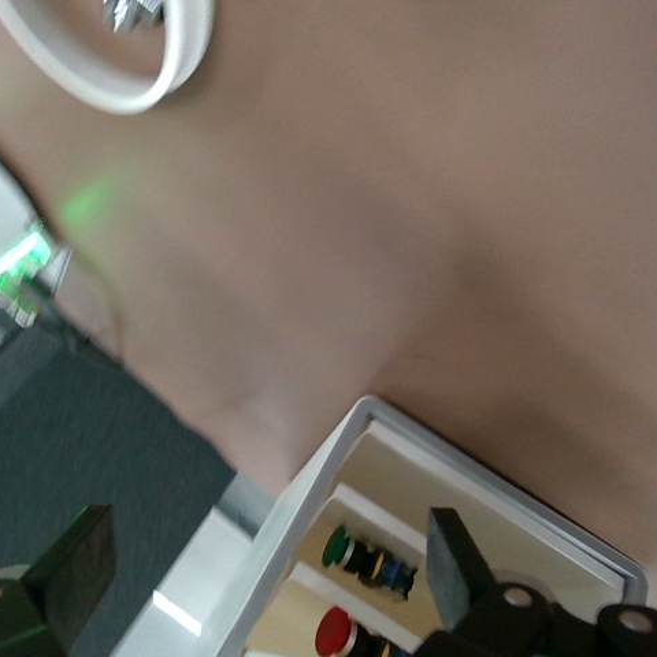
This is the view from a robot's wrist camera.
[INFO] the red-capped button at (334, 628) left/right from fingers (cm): right by 3
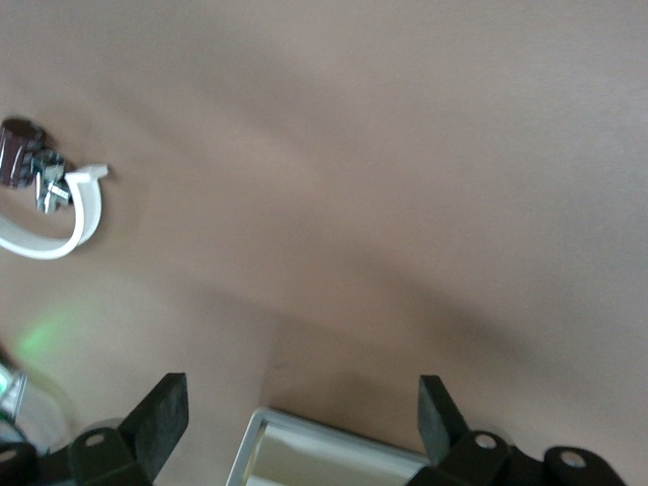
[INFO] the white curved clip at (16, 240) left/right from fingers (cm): left by 32
